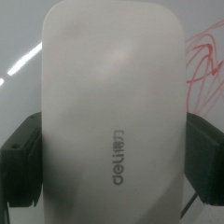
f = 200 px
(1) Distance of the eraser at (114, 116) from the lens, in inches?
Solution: 3.3
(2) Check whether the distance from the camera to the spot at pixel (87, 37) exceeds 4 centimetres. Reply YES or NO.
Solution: YES.
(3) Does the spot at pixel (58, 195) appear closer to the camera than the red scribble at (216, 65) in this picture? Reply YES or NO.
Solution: YES.
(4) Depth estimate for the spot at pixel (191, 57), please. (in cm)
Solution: 17.3
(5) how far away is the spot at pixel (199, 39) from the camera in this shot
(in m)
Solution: 0.176
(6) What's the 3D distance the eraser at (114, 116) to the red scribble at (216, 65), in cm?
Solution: 13.9
